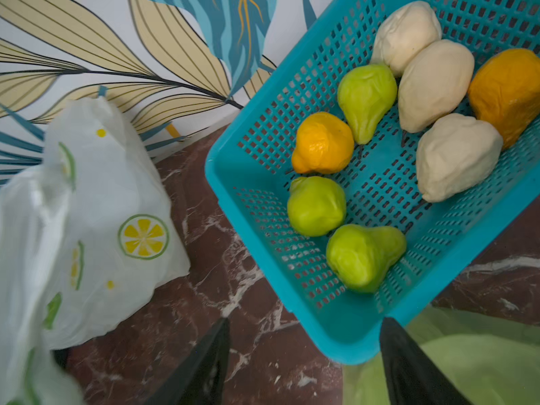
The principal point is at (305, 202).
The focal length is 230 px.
camera frame is x right, y down, z forward. where is the green pear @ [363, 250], in mm?
60, 47, 223
